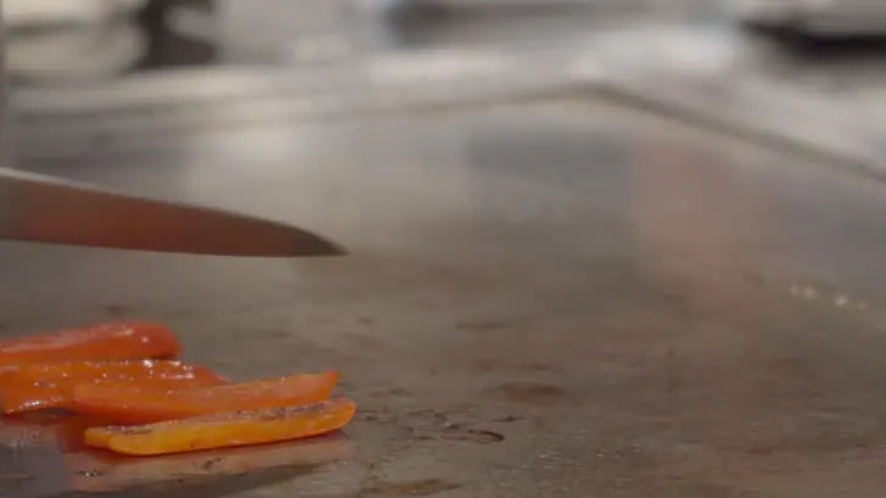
**Question:** the depth at the red pepper slice at pixel (223,431)? Measure in cm. Roughly is fine. Tell me briefly.
**Answer:** The range from the camera to the red pepper slice at pixel (223,431) is 89 centimetres.

**Question:** From where this photo was taken, how far away is the surface at (183,493)? Measure in cm. Roughly is fine. Tell me briefly.
**Answer:** From the lens, the surface at (183,493) is about 86 centimetres away.

**Question:** Please report the distance between the lens and the surface at (687,110). Measure in cm. Roughly is fine. Tell me briefly.
**Answer:** In this image, the depth of the surface at (687,110) is roughly 136 centimetres.

**Question:** The surface at (687,110) to the red pepper slice at pixel (223,431), how far? Measure in cm. Roughly is fine. Tell me briefly.
**Answer:** The surface at (687,110) and the red pepper slice at pixel (223,431) are 53 centimetres apart.

**Question:** please estimate depth for the surface at (842,273)
Measure in cm. Roughly is fine. Tell me briefly.
**Answer:** Measured from the camera, the surface at (842,273) is 108 centimetres away.

